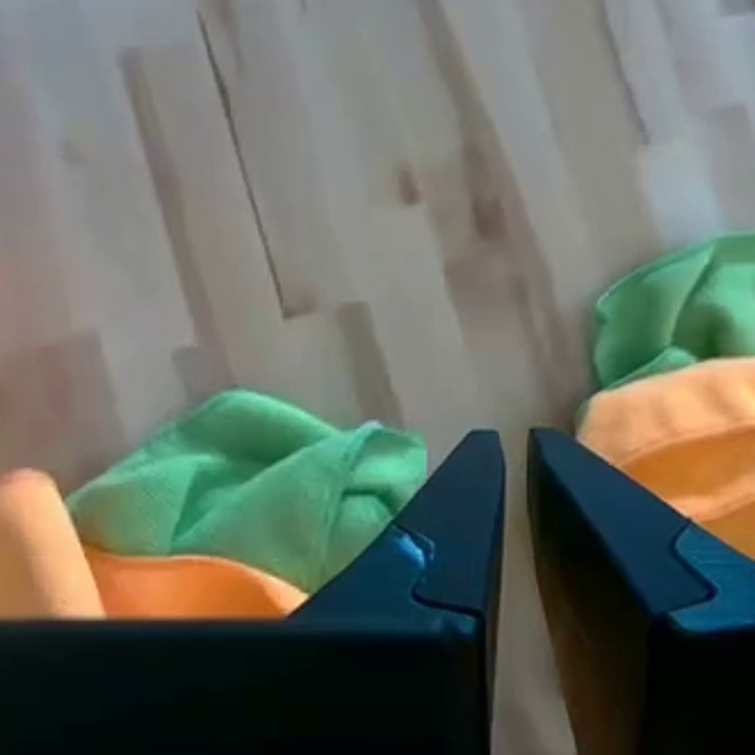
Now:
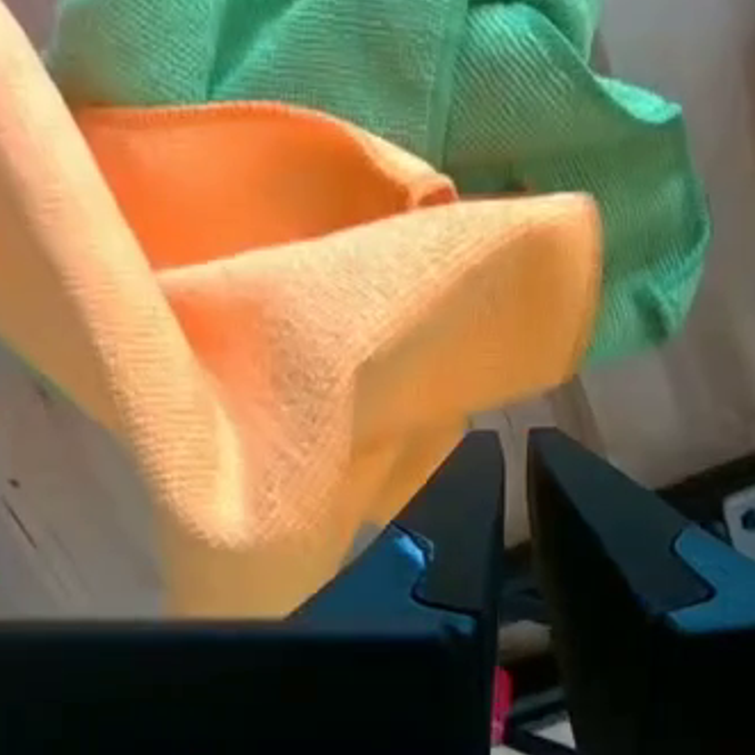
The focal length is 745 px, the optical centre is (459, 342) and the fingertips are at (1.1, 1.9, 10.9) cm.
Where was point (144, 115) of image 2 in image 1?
[128, 559]
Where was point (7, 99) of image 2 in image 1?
[47, 535]
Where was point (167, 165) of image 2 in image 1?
[138, 593]
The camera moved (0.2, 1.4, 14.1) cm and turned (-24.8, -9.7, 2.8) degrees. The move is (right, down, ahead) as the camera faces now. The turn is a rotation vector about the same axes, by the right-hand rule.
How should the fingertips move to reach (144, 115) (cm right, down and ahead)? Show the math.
Match in image 1: (128, 559)
Lens distortion: small
With the camera's turn undone = (128, 559) rotated by (24.8, 9.7, -2.8) degrees = (281, 238)
Parallax in x = 281 − 144 = 137 px
Pixels from centre = 281 − 459 = -178 px
Depth = (focal length × move right − pixels from centre × move ahead) / parallax = (745 × 0.2 − (-178) × 14.1) / 137 = (149 − (-2509.8)) / 137 = 2658.8 / 137 = 19.4 cm
Right of the camera = (x − centre x) × depth / focal length = (144 − 459) × 19.4 / 745 = -8.2 cm
Down from the camera = (y − centre y) × depth / focal length = (115 − 342) × 19.4 / 745 = -5.9 cm
From the fingertips = (right, down, depth) − fingertips = (-8.2, -5.9, 19.4) − (1.1, 1.9, 10.9) = (-9.3, -7.8, 8.5) cm
Between the fingers? no
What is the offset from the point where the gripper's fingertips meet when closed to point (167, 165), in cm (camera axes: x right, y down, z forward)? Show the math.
Match in image 1: (138, 593)
Lens distortion: small
With the camera's turn undone = (138, 593) rotated by (24.8, 9.7, -2.8) degrees = (295, 267)
Parallax in x = 295 − 167 = 128 px
Pixels from centre = 295 − 459 = -164 px
Depth = (focal length × move right − pixels from centre × move ahead) / parallax = (745 × 0.2 − (-164) × 14.1) / 128 = (149 − (-2312.4)) / 128 = 2461.4 / 128 = 19.2 cm
Right of the camera = (x − centre x) × depth / focal length = (167 − 459) × 19.2 / 745 = -7.5 cm
Down from the camera = (y − centre y) × depth / focal length = (165 − 342) × 19.2 / 745 = -4.6 cm
From the fingertips = (right, down, depth) − fingertips = (-7.5, -4.6, 19.2) − (1.1, 1.9, 10.9) = (-8.6, -6.5, 8.3) cm
Between the fingers? no
